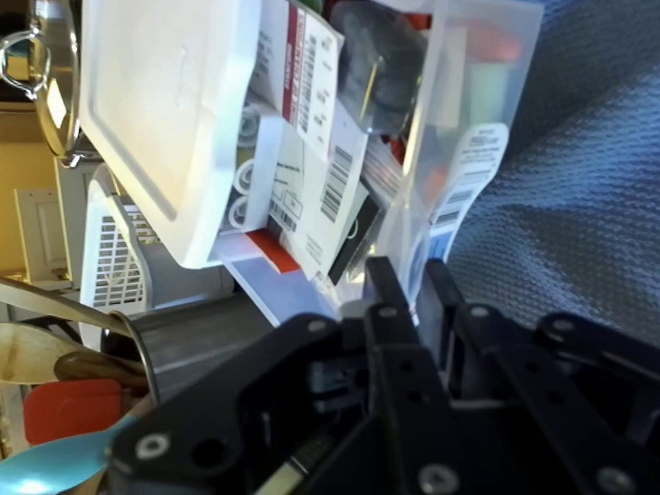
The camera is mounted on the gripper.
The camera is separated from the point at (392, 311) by 12.8 cm.
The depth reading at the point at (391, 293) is 14.2 cm.
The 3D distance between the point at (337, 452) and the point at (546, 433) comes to 3.4 cm.
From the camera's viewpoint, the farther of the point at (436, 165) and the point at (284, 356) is the point at (436, 165).
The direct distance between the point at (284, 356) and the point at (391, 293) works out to 4.5 cm.
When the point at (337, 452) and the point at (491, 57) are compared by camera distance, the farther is the point at (491, 57).
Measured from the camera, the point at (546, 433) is 8.1 cm away.
